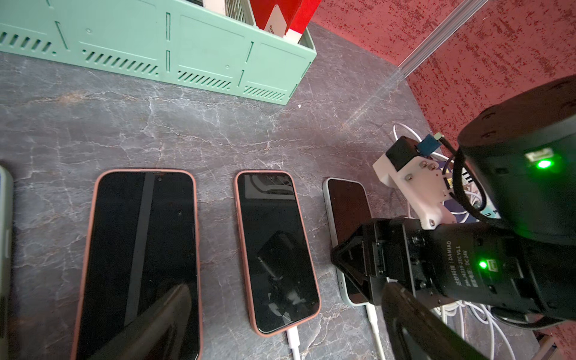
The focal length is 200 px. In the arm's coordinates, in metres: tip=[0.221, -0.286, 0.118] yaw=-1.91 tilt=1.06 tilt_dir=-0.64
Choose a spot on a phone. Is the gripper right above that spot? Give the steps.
Phone: at (283, 293)
Going straight down, the gripper lands at: (227, 296)
Error right in the picture ≈ 0.052 m
Error up in the picture ≈ 0.002 m
Picture right, in the arm's axes = (cos(yaw), sin(yaw)) = (cos(-1.91), sin(-1.91)) = (-0.333, -0.943)
Picture up, in the arm's axes = (-sin(yaw), cos(yaw)) = (0.943, -0.333)
Move = error right × picture right + error up × picture up = 0.052 × (-0.333, -0.943) + 0.002 × (0.943, -0.333) = (-0.015, -0.050) m
Goal = tip + move = (0.221, -0.286) + (-0.015, -0.050) = (0.206, -0.336) m
Length of the move = √((-0.015)² + (-0.050)²) = 0.052 m
Lined up (within 0.02 m)? 0.052 ≥ 0.02, so no
